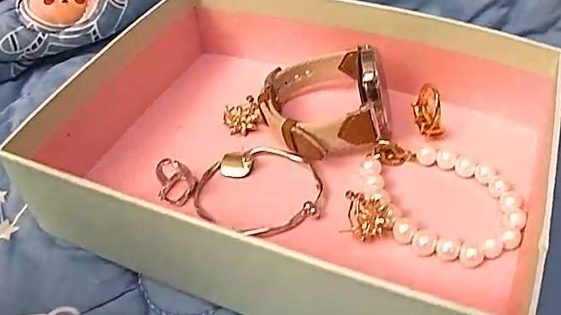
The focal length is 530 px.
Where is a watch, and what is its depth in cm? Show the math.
Pixel: (366, 127)
Endpoints: (264, 122), (386, 92)
Span in the image = sqrt((386 - 264)^2 + (122 - 92)^2) = 126 px
Real span: about 5.7 cm
Distance from the camera = focal length * real span / span in the image = 530 * 5.7 / 126 = 24.0 cm
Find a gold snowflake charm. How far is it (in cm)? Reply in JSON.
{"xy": [370, 216], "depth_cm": 20.1}
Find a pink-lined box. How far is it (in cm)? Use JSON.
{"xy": [151, 99], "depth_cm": 27.3}
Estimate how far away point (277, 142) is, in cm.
24.6
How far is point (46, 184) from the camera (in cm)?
18.6
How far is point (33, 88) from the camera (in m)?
0.293
